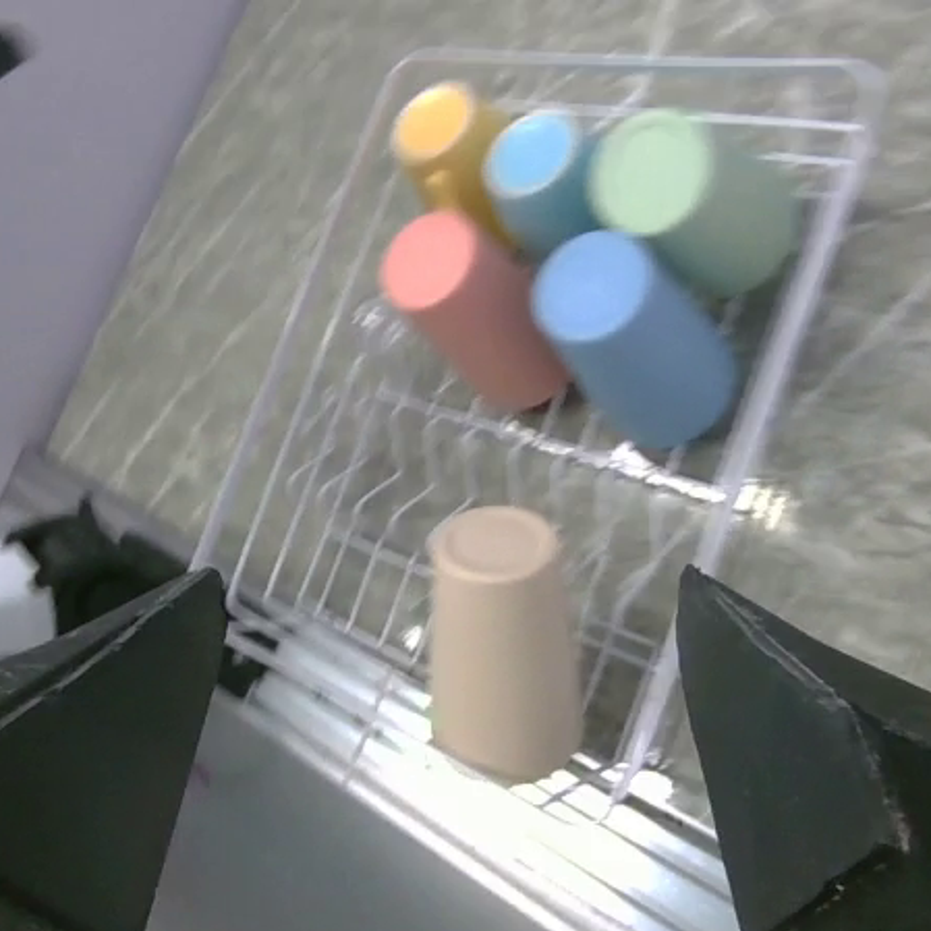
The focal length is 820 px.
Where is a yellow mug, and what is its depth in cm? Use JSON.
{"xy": [446, 129], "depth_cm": 49.8}
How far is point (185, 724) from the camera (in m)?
0.131
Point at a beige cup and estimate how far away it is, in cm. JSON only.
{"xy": [506, 685], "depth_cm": 38.9}
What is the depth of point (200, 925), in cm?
59.7
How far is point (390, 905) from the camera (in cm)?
53.2
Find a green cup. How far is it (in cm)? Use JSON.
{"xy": [714, 208], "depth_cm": 38.7}
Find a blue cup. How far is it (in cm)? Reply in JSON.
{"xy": [645, 351], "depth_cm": 40.0}
